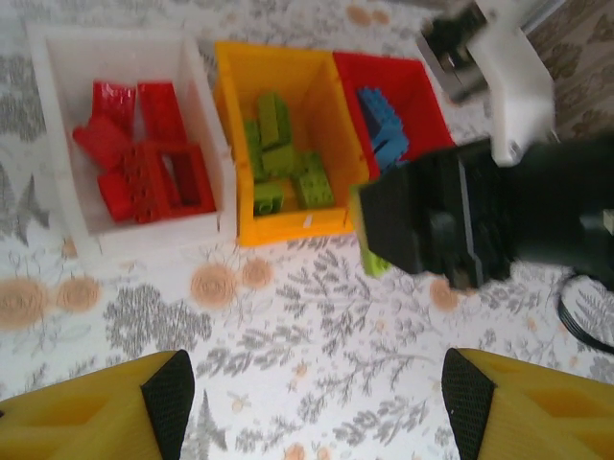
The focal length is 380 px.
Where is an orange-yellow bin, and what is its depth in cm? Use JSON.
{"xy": [303, 76], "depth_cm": 38.9}
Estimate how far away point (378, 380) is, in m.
0.368
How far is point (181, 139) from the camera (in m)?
0.342
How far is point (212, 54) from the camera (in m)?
0.418
